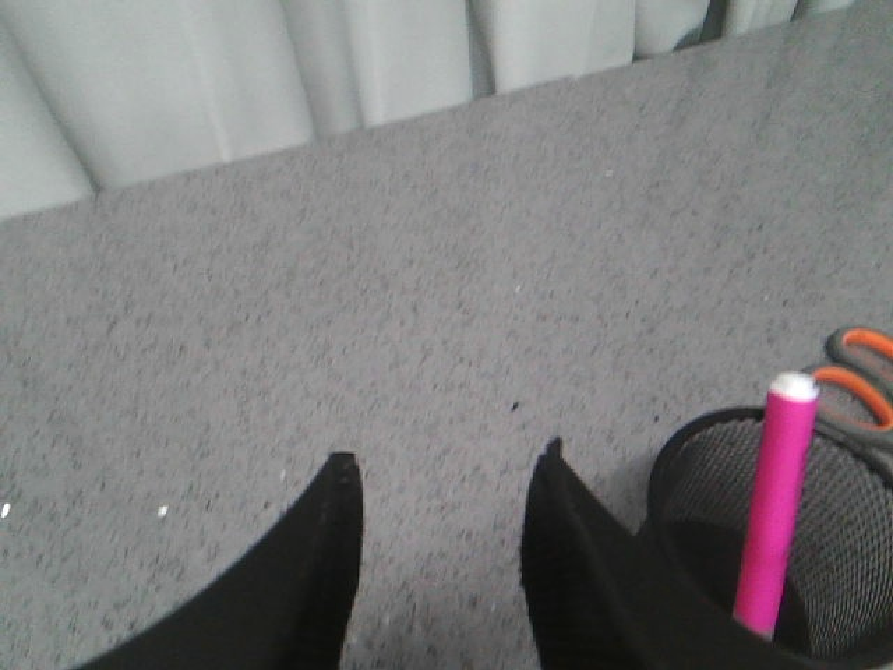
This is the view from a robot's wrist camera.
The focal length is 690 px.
- If this picture were projected onto a screen, which side would the scissors be on for the audience in front: left or right?
- Right
- Is a left pan the correct fix for the scissors being off-centre?
- No
